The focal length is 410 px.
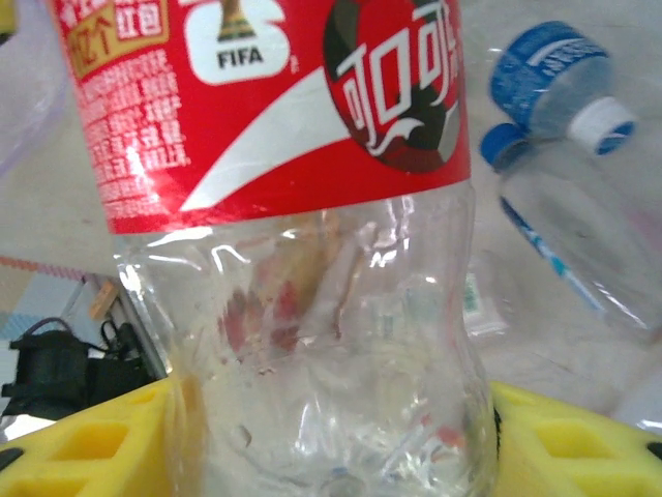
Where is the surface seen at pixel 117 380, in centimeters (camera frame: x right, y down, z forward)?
(-25.3, 15.8, 48.8)

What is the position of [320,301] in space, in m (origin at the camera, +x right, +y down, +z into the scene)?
(-0.001, 0.009, 0.067)

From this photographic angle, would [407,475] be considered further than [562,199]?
No

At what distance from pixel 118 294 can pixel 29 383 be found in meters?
0.25

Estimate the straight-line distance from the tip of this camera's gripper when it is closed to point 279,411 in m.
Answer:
0.03

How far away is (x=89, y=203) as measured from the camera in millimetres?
390

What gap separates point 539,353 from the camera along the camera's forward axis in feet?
0.86

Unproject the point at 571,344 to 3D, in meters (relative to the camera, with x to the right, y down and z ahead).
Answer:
(0.154, 0.059, 0.254)

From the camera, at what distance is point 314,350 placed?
0.07 m

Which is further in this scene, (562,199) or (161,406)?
(562,199)

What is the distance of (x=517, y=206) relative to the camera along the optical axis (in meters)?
0.25

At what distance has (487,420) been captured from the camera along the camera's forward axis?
0.07 metres

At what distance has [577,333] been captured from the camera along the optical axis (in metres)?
0.25

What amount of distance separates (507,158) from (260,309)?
253 mm

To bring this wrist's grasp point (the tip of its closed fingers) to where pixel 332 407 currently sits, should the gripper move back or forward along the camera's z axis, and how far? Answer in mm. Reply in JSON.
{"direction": "back", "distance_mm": 30}

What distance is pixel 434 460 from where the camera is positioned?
0.06m

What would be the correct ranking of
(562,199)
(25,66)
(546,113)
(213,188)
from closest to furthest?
(213,188) → (562,199) → (546,113) → (25,66)

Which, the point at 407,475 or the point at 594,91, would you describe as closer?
the point at 407,475

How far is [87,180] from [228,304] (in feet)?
1.26

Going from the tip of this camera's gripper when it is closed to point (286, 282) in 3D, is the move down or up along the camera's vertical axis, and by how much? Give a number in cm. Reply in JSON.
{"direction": "up", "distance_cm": 3.0}

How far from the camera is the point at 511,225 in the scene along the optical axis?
11.77 inches

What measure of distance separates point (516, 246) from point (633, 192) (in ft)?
0.25

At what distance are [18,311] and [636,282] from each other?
2.809 ft

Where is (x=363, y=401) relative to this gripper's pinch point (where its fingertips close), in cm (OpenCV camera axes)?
(0.4, -1.2, -3.0)

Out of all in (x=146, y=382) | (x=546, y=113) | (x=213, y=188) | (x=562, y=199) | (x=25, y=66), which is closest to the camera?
(x=213, y=188)

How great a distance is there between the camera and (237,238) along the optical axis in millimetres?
64
